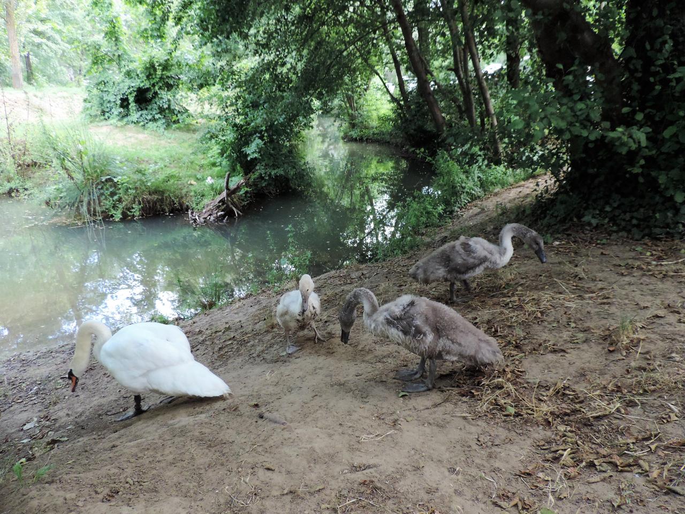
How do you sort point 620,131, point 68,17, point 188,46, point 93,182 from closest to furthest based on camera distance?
1. point 620,131
2. point 93,182
3. point 188,46
4. point 68,17

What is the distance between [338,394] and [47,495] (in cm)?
244

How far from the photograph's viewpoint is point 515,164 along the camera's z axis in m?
8.03

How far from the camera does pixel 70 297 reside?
11.0 metres

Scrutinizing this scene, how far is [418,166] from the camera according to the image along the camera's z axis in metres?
22.9

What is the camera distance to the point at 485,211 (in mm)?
10891

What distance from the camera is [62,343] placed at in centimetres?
891

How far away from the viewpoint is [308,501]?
114 inches

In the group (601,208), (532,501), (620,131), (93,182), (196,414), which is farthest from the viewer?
(93,182)

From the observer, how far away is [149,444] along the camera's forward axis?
12.5 feet

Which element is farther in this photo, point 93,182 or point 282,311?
point 93,182

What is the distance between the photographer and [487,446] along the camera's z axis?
3.20 meters

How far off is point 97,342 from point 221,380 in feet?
6.19

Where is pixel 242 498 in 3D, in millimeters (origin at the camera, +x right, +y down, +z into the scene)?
(-685, 1649, 2963)

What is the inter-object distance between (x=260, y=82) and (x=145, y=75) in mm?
12738

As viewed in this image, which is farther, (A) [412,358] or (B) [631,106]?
(B) [631,106]

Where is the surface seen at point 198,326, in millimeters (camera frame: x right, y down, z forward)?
(-2806, 1348, 8445)

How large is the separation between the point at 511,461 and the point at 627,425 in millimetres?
934

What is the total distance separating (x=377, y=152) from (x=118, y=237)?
17.4 meters

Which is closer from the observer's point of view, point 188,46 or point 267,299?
point 267,299

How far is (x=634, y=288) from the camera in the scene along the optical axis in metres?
5.10

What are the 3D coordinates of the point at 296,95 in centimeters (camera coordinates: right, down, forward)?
(-158, -558, 1502)

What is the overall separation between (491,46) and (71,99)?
2727cm
